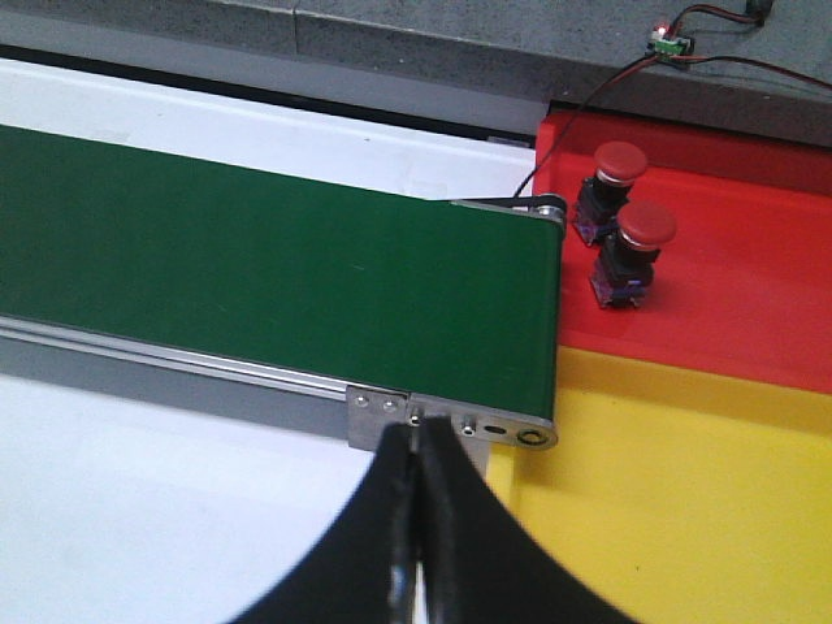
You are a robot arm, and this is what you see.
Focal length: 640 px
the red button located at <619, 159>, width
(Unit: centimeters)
3.5
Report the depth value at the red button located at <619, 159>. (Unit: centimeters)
45.8
